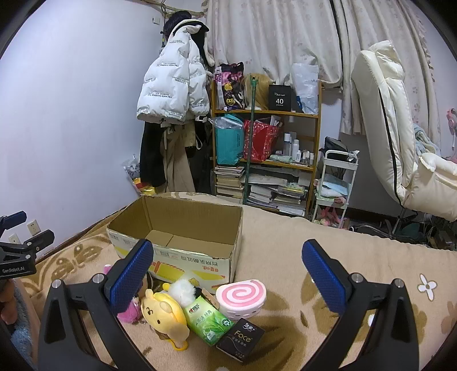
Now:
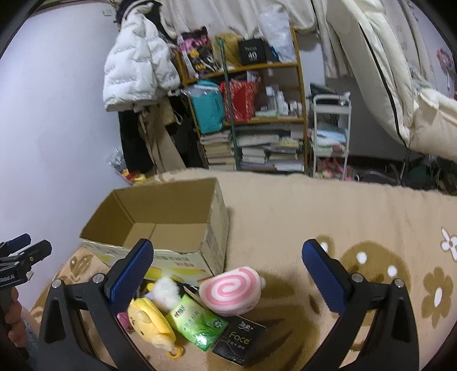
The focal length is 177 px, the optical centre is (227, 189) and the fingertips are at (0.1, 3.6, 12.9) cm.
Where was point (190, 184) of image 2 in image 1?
[220, 207]
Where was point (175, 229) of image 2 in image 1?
[191, 243]
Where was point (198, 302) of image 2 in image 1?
[212, 302]
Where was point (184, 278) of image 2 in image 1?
[201, 282]
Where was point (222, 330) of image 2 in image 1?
[229, 328]
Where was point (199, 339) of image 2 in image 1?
[208, 334]
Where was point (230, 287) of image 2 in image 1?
[242, 293]
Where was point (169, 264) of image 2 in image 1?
[196, 267]
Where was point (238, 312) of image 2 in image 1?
[244, 315]
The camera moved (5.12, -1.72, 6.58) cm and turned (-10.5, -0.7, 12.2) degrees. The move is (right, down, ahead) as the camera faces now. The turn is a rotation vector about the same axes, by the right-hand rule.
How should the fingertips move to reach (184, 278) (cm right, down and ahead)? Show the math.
Match in image 1: (201, 282)
Lens distortion: too large to triangulate
Depth by eye ≈ 23.0 cm
Right of the camera ≈ -6.3 cm
Down from the camera ≈ 13.0 cm
Offset = (right, down, depth) - fingertips = (-6.3, 13.0, 23.0) - (0.1, 3.6, 12.9) = (-6.4, 9.4, 10.1) cm
Between the fingers? no
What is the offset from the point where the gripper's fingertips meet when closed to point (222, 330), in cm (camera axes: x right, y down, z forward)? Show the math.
Match in image 1: (229, 328)
Lens distortion: large, but it has little effect on this depth
With the camera's turn undone = (229, 328) rotated by (10.5, 0.7, -12.2) degrees = (254, 279)
Disparity in y = 279 - 330 = -51 px
Pixels from centre = 279 - 189 = 90 px
Depth = (focal length * move down - pixels from centre * move ahead) / disparity = (177 * (-1.72) - 90 * 6.58) / (-51) = (-304.44 - 592.2) / (-51) = -896.64 / (-51) = 17.6 cm
Right of the camera ≈ -0.6 cm
Down from the camera ≈ 18.4 cm
Offset = (right, down, depth) - fingertips = (-0.6, 18.4, 17.6) - (0.1, 3.6, 12.9) = (-0.7, 14.8, 4.7) cm
Between the fingers? no
